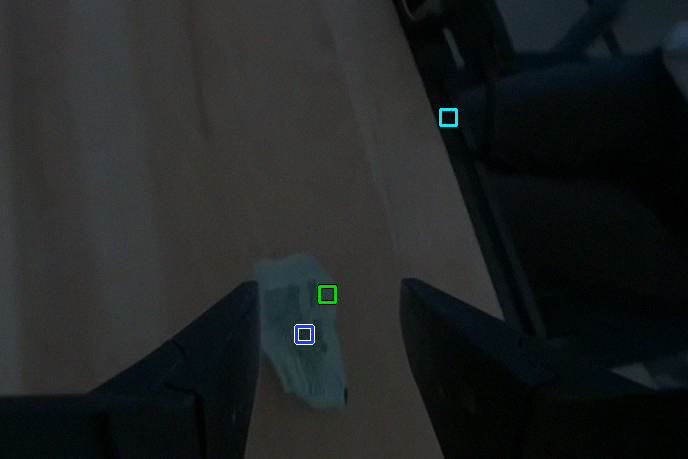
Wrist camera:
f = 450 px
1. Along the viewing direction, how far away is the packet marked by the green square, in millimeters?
Roughly 176 millimeters.
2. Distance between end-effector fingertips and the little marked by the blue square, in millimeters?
Roughly 62 millimeters.
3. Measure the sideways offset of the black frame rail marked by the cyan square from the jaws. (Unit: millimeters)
73 millimeters to the right.
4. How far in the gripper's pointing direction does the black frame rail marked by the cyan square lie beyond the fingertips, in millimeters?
Roughly 138 millimeters.
